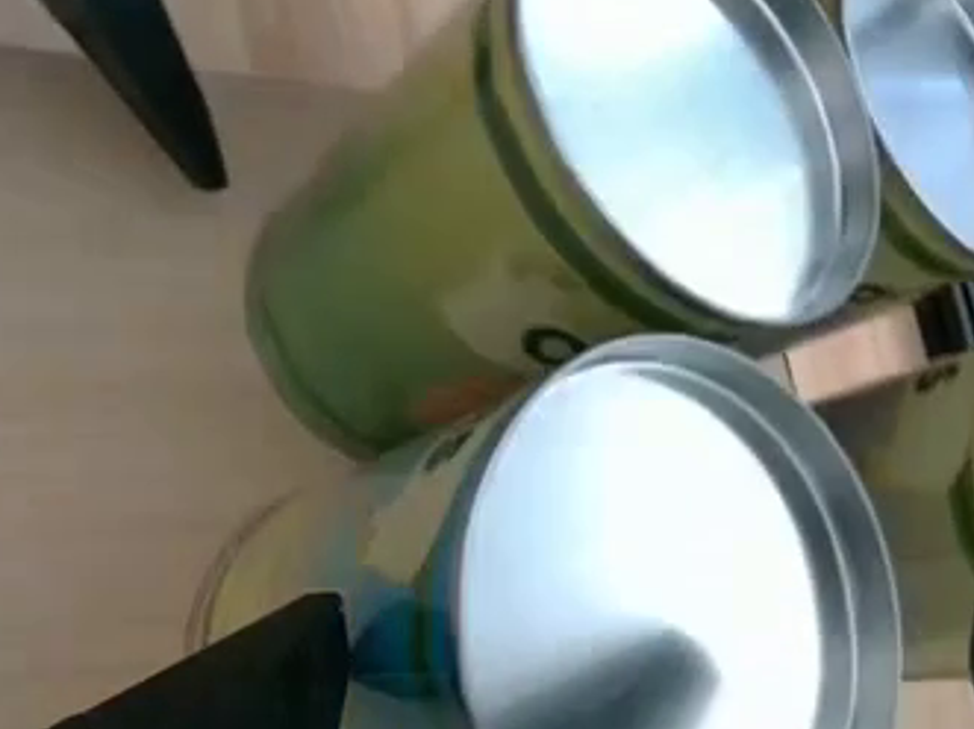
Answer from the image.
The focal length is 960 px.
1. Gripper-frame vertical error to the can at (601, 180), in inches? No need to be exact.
up: 2
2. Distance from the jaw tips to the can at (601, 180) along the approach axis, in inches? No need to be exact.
1
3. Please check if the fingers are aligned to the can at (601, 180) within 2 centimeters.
No
